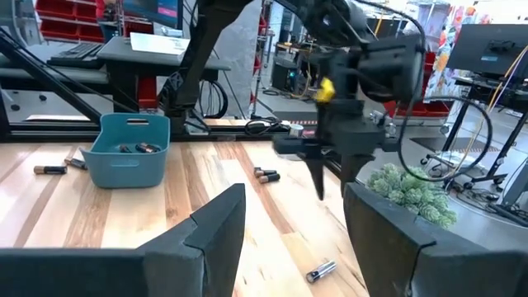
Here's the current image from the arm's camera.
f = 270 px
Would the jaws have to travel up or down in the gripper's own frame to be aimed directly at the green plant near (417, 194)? down
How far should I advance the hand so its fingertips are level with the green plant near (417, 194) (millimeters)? 244 mm
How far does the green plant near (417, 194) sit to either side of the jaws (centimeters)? 20.6 cm to the right
